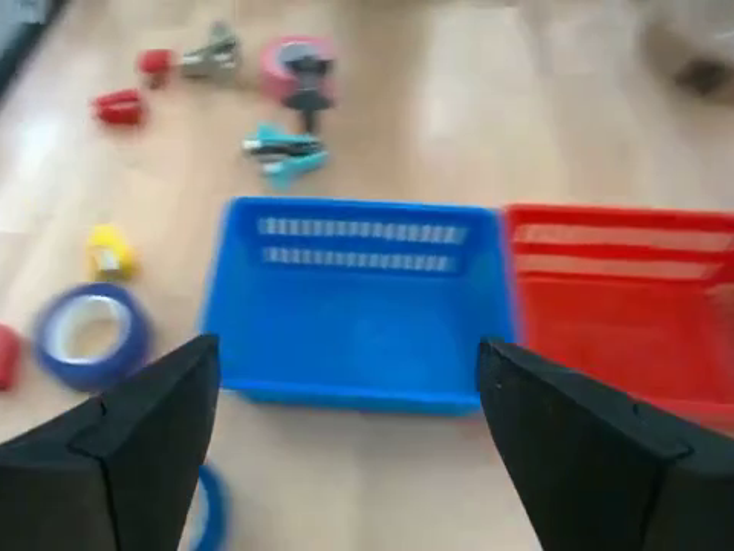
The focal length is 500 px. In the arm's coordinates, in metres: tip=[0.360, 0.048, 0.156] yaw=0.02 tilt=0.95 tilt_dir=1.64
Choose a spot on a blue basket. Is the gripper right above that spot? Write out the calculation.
Blue basket: at (358, 299)
Where the gripper would land: (351, 500)
Gap right in the image ≈ 0.010 m
Gap up in the image ≈ 0.117 m
Image right, in the arm's axes = (cos(yaw), sin(yaw)) = (cos(0.02), sin(0.02)) = (1.000, 0.020)
Image up, in the arm's axes = (-sin(yaw), cos(yaw)) = (-0.020, 1.000)
Move = gap right × image right + gap up × image up = 0.010 × (1.000, 0.020) + 0.117 × (-0.020, 1.000) = (0.008, 0.117) m
Goal = tip + move = (0.360, 0.048) + (0.008, 0.117) = (0.368, 0.165) m
Distance to move = √(0.008² + 0.117²) = 0.117 m
Lined up (within 0.02 m)? 0.117 ≥ 0.02, so no
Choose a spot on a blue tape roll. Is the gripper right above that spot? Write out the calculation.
Blue tape roll: at (97, 300)
Where the gripper would land: (351, 500)
Gap right in the image ≈ -0.145 m
Gap up in the image ≈ 0.106 m
Image right, in the arm's axes = (cos(yaw), sin(yaw)) = (cos(0.02), sin(0.02)) = (1.000, 0.020)
Image up, in the arm's axes = (-sin(yaw), cos(yaw)) = (-0.020, 1.000)
Move = gap right × image right + gap up × image up = -0.145 × (1.000, 0.020) + 0.106 × (-0.020, 1.000) = (-0.147, 0.103) m
Goal = tip + move = (0.360, 0.048) + (-0.147, 0.103) = (0.213, 0.151) m
Distance to move = √((-0.147)² + 0.103²) = 0.179 m
Lined up (within 0.02 m)? 0.179 ≥ 0.02, so no
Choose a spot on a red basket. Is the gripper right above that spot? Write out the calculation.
Red basket: at (656, 290)
Where the gripper would land: (351, 500)
Gap right in the image ≈ 0.195 m
Gap up in the image ≈ 0.118 m
Image right, in the arm's axes = (cos(yaw), sin(yaw)) = (cos(0.02), sin(0.02)) = (1.000, 0.020)
Image up, in the arm's axes = (-sin(yaw), cos(yaw)) = (-0.020, 1.000)
Move = gap right × image right + gap up × image up = 0.195 × (1.000, 0.020) + 0.118 × (-0.020, 1.000) = (0.193, 0.122) m
Goal = tip + move = (0.360, 0.048) + (0.193, 0.122) = (0.553, 0.170) m
Distance to move = √(0.193² + 0.122²) = 0.228 m
Lined up (within 0.02 m)? 0.228 ≥ 0.02, so no
